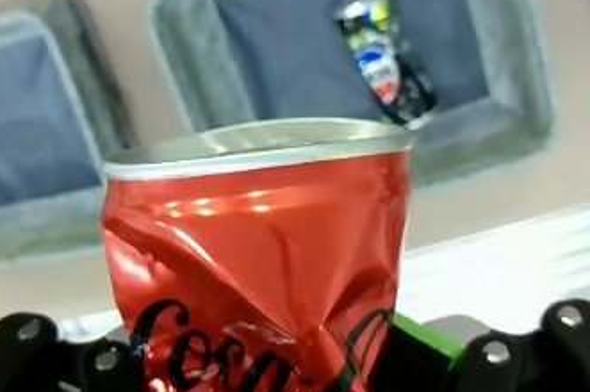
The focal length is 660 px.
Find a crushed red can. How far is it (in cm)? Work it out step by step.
Position in the image: (254, 236)
Edges: (118, 304), (393, 304)
Size in the image = 393 - 118 = 275 px
True size: about 4.6 cm
Depth = focal length * true size / size in the image = 660 * 4.6 / 275 = 11.0 cm
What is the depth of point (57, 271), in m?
0.69
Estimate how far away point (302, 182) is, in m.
0.10
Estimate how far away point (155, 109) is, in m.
0.60
